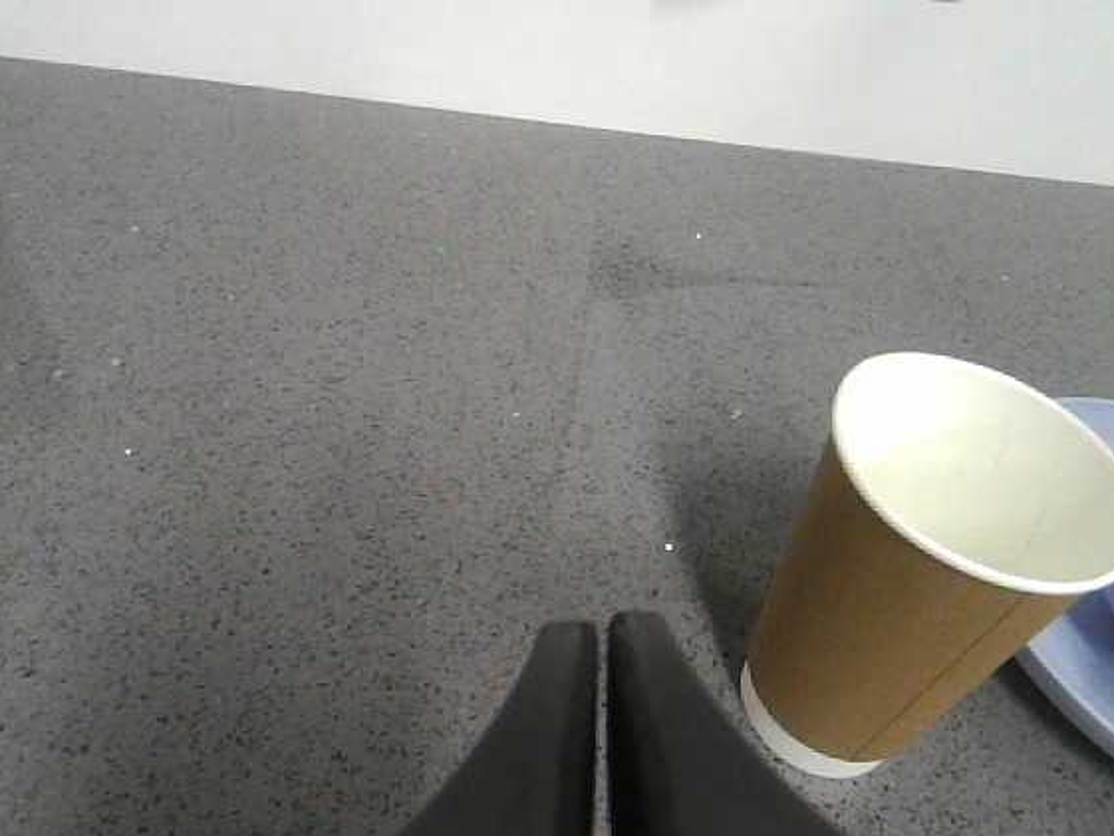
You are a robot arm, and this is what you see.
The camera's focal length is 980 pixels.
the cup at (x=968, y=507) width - 3.1 inches.
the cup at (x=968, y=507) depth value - 12.7 inches.
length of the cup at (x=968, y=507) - 5.3 inches.
